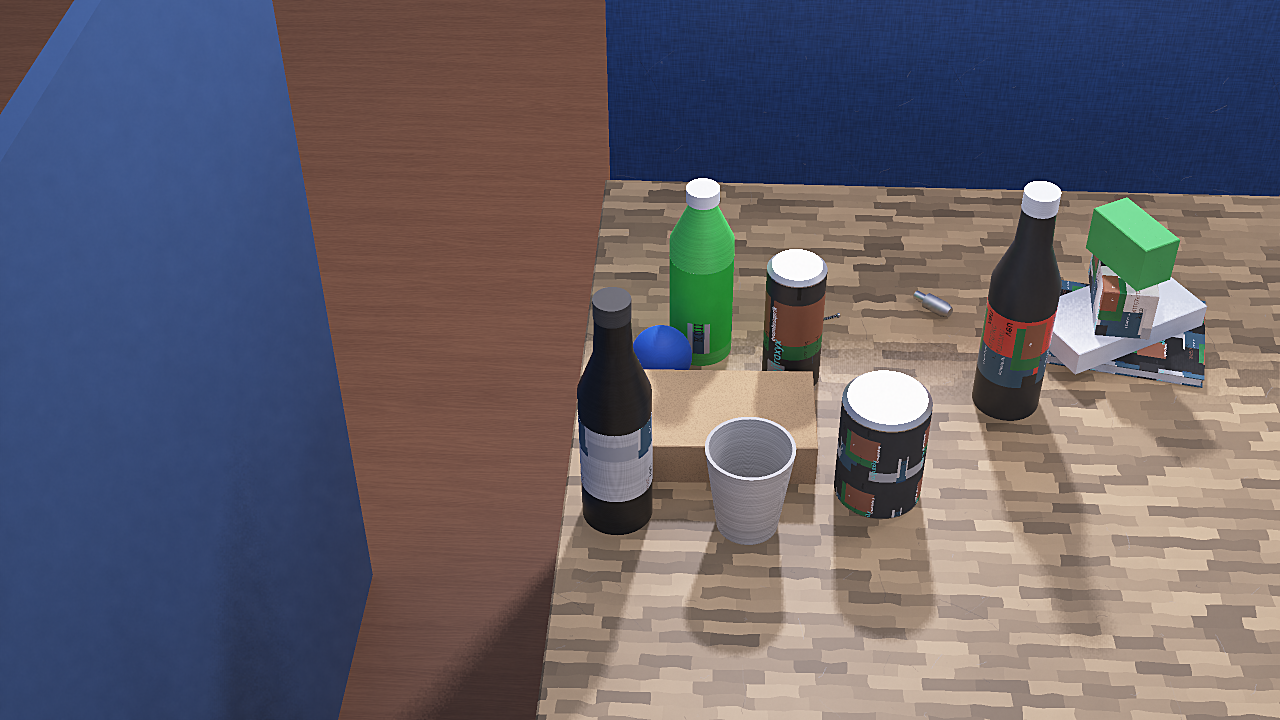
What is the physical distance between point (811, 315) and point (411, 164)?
167.2 cm

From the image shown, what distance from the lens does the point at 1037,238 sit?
1.369m

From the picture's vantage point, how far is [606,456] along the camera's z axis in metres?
1.324

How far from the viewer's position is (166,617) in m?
1.407

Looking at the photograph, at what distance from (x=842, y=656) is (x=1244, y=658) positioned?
1.023 feet

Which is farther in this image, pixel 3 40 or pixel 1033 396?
pixel 3 40

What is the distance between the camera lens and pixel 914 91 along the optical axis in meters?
1.884

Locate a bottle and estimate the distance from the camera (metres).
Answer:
(702,274), 1.474 metres

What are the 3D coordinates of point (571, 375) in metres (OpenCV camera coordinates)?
(-0.106, 0.024, 2.549)

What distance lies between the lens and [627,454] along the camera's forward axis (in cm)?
132.4

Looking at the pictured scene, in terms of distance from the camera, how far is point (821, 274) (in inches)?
56.46

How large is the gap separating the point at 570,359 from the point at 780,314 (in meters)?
1.151

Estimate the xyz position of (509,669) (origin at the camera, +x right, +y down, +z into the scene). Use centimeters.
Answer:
(-16.8, 39.9, 211.9)

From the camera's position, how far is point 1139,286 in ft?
4.856

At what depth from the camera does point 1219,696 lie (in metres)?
1.251

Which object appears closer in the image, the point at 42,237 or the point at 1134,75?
the point at 42,237

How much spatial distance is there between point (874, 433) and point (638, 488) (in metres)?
0.198

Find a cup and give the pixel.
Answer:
(751, 457)

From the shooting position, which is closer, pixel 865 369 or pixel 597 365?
pixel 597 365
